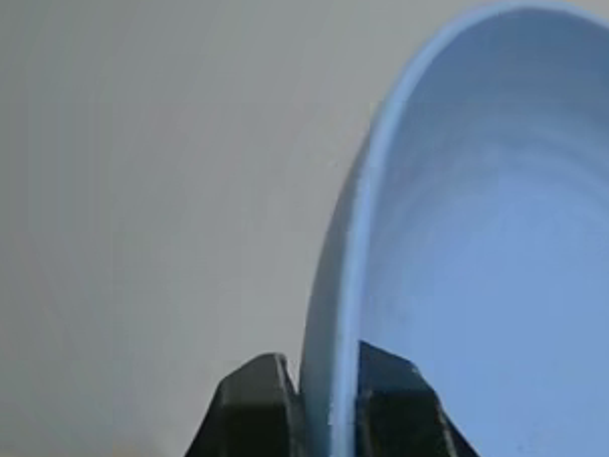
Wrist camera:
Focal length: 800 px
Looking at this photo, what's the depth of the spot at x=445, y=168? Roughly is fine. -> Approx. 5 in
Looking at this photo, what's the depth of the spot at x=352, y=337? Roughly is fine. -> Approx. 3 in
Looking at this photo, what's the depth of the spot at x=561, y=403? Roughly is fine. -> Approx. 6 in
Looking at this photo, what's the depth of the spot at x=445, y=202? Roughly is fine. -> Approx. 5 in
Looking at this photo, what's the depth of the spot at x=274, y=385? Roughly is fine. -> Approx. 3 in
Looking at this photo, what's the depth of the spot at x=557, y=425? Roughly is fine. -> Approx. 6 in
